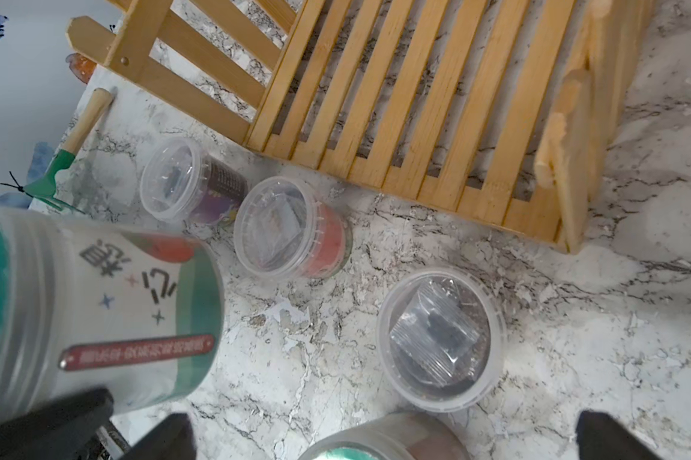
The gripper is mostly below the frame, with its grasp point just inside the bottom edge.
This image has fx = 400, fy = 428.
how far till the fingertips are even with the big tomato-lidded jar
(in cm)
4.8 centimeters.

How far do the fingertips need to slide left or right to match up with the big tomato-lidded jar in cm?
10.8 centimeters to the left.

